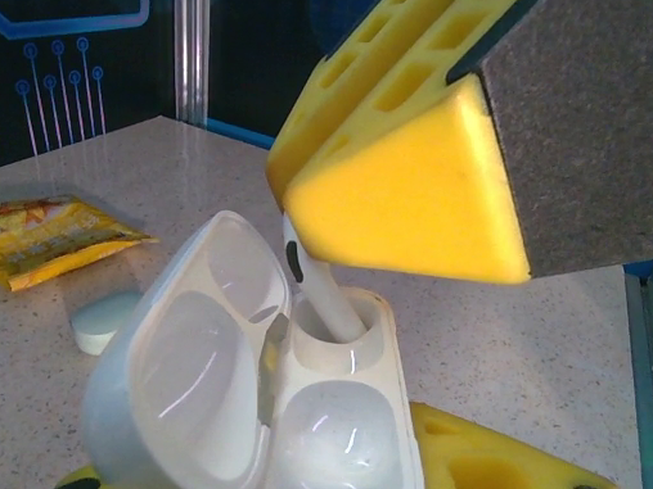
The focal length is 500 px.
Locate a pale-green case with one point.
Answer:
(111, 321)

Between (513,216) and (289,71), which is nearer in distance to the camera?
(513,216)

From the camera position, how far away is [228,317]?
0.074 metres

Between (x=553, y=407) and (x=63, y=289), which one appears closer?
(x=553, y=407)

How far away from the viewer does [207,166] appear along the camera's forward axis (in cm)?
67.1

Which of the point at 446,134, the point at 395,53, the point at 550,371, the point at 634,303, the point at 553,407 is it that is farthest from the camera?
the point at 634,303

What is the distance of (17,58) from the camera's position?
1.875ft

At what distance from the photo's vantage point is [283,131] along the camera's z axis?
10.6 cm

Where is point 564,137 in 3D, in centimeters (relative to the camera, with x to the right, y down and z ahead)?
(3.3, -1.5, 7.0)

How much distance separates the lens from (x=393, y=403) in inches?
2.73

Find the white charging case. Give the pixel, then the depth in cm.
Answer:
[336, 452], 6.6 cm

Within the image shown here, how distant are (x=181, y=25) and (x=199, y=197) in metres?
0.334

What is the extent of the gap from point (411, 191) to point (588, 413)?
38.8cm

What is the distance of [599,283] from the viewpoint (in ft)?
1.808

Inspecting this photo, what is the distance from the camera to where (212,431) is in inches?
2.19

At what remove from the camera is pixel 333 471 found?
6.3 cm

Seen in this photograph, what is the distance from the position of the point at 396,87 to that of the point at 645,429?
42.4 centimetres

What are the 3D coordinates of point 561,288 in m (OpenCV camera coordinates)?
(0.251, 0.047, 0.532)

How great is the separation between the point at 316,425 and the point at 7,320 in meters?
0.402
